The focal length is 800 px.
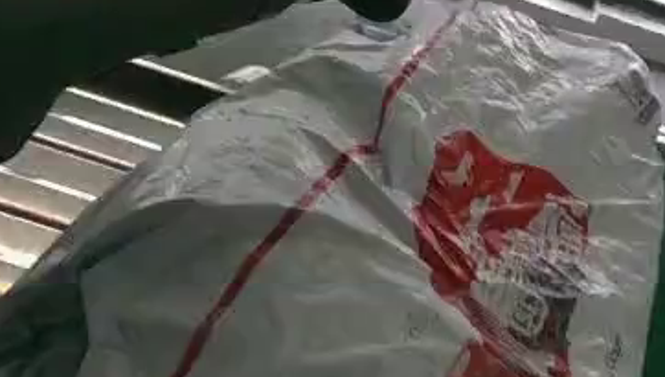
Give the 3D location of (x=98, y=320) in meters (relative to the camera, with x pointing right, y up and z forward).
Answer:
(-0.057, -0.032, 0.217)

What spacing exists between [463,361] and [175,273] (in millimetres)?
79

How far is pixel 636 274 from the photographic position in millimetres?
275

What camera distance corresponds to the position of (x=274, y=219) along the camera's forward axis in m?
0.23

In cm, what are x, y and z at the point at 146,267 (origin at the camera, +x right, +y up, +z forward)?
(-4.7, -2.0, 22.2)

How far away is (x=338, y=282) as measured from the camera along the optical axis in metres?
0.22

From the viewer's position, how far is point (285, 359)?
8.25 inches

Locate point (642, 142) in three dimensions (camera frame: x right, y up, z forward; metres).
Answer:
(0.136, 0.019, 0.334)

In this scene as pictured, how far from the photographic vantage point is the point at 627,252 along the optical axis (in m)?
0.28

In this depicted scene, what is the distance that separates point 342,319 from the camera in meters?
0.21

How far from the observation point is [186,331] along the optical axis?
21.5 centimetres

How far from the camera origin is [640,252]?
0.28 meters

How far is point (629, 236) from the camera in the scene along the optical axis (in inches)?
11.38
